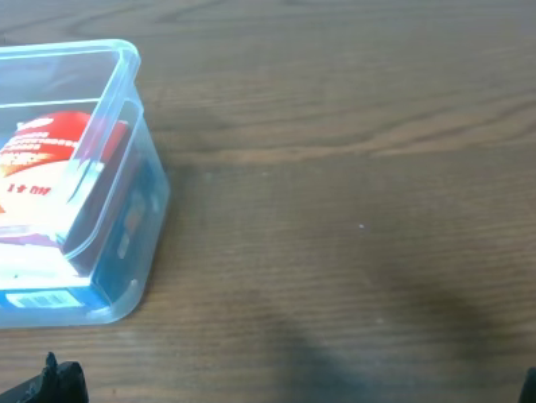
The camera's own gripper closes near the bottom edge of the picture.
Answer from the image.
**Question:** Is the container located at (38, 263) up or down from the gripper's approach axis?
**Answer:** down

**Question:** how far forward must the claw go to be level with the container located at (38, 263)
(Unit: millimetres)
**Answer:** approx. 116 mm

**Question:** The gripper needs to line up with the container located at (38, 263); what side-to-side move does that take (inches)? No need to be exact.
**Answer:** 5 in to the left

